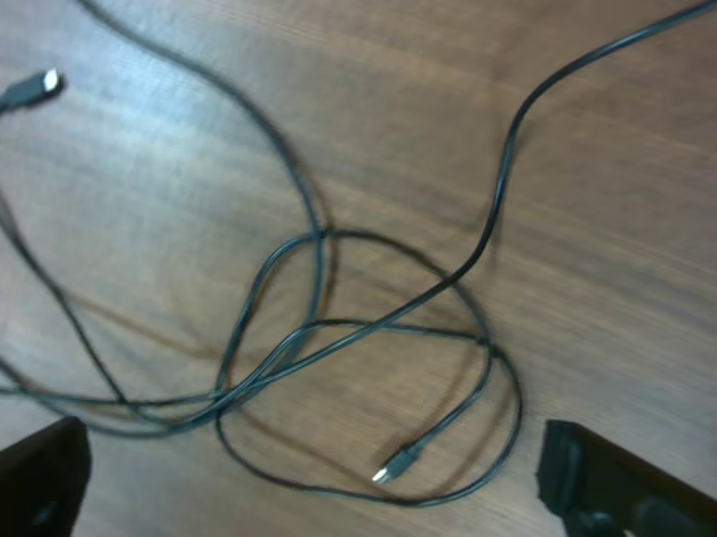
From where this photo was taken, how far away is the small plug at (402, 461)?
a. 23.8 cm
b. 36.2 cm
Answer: a
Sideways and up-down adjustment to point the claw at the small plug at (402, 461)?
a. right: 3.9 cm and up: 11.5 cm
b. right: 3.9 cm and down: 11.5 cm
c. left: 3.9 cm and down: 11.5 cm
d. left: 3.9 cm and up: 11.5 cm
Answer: b
